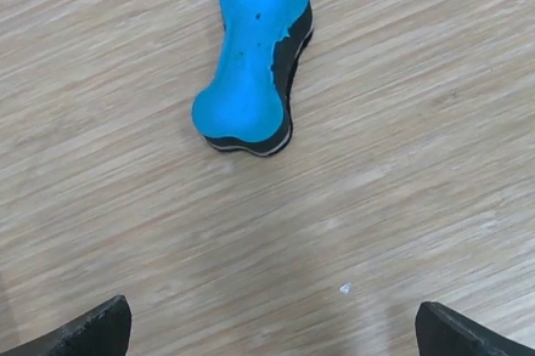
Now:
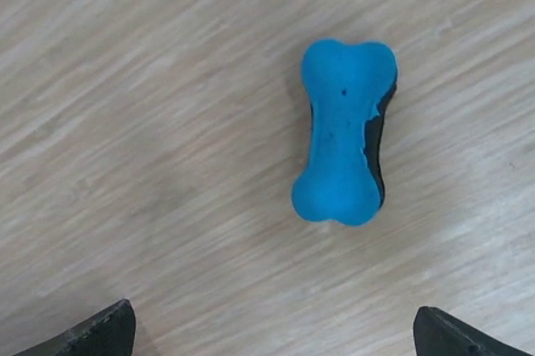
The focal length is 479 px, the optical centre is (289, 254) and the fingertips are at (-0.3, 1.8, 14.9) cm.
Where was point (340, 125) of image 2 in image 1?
[250, 45]
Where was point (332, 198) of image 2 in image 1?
[234, 112]
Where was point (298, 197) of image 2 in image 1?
[199, 109]
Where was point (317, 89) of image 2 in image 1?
[232, 11]
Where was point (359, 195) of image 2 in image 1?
[262, 109]
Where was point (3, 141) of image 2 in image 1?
out of view
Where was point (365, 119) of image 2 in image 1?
[275, 40]
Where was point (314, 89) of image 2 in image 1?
[229, 11]
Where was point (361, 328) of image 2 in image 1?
[254, 283]
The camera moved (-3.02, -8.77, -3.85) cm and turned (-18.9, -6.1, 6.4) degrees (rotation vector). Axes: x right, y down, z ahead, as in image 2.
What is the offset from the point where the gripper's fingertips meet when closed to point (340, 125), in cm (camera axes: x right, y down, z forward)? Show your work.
In image 1: (250, 45)
Lens distortion: small
Without the rotation = (250, 45) rotated by (18.9, 6.1, -6.4) degrees = (260, -177)
Shift in y = -177 - 125 = -302 px
Pixels from centre = -177 - 254 = -431 px
Depth = (focal length * move down - pixels from centre * move ahead) / shift = (479 * (-8.77) - (-431) * (-3.85)) / (-302) = (-4200.83 - 1659.35) / (-302) = -5860.18 / (-302) = 19.4 cm
Right of the camera = (x - centre x) * depth / focal length = (340 - 289) * 19.4 / 479 = 2.1 cm
Down from the camera = (y - centre y) * depth / focal length = (125 - 254) * 19.4 / 479 = -5.2 cm
Offset = (right, down, depth) - fingertips = (2.1, -5.2, 19.4) - (-0.3, 1.8, 14.9) = (2.4, -7.0, 4.5) cm
Is that point where the fingertips would close? no
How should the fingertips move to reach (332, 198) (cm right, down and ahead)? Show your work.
In image 1: (234, 112)
Lens distortion: small
Without the rotation = (234, 112) rotated by (18.9, 6.1, -6.4) degrees = (253, -78)
Shift in y = -78 - 198 = -276 px
Pixels from centre = -78 - 254 = -332 px
Depth = (focal length * move down - pixels from centre * move ahead) / shift = (479 * (-8.77) - (-332) * (-3.85)) / (-276) = (-4200.83 - 1278.2) / (-276) = -5479.03 / (-276) = 19.9 cm
Right of the camera = (x - centre x) * depth / focal length = (332 - 289) * 19.9 / 479 = 1.8 cm
Down from the camera = (y - centre y) * depth / focal length = (198 - 254) * 19.9 / 479 = -2.3 cm
Offset = (right, down, depth) - fingertips = (1.8, -2.3, 19.9) - (-0.3, 1.8, 14.9) = (2.1, -4.1, 5.0) cm
Is that point where the fingertips would close? no
